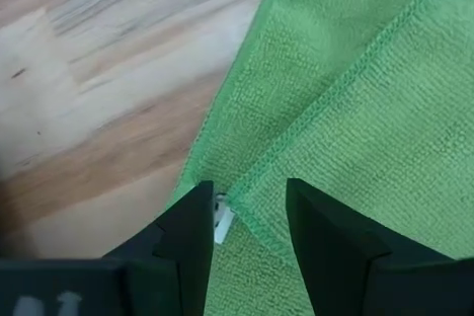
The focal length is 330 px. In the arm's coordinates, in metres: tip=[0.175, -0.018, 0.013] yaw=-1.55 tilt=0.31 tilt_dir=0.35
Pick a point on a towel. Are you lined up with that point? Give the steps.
Towel: pixel (375, 103)
Where the gripper would land: (249, 181)
Error right in the picture: about 0.049 m
Error up in the picture: about 0.031 m
Picture right, in the arm's axes = (cos(yaw), sin(yaw)) = (cos(-1.55), sin(-1.55)) = (0.021, -1.000)
Picture up, in the arm's axes = (-sin(yaw), cos(yaw)) = (1.000, 0.021)
Move = error right * picture right + error up * picture up = 0.049 * (0.021, -1.000) + 0.031 * (1.000, 0.021) = (0.032, -0.048) m
Target = tip + move = (0.175, -0.018) + (0.032, -0.048) = (0.207, -0.066) m
Length of the move = sqrt(0.032^2 + (-0.048)^2) = 0.058 m
Lined up (within 0.02 m)? 0.058 >= 0.02, so no
